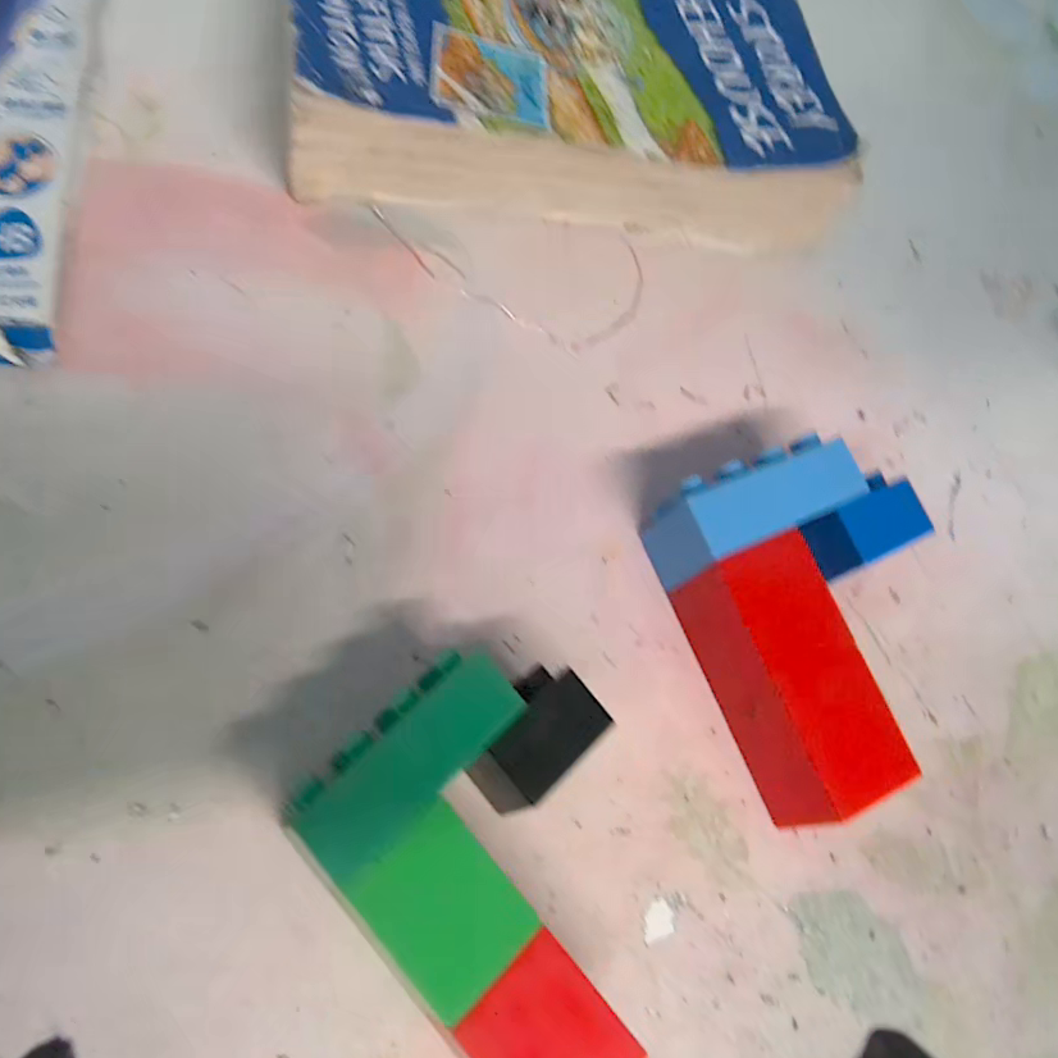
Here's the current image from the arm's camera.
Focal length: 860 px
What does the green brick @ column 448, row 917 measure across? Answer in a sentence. Width-wise, the green brick @ column 448, row 917 comes in at 3.2 centimeters.
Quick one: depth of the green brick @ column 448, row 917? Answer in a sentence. The depth of the green brick @ column 448, row 917 is 20.7 centimeters.
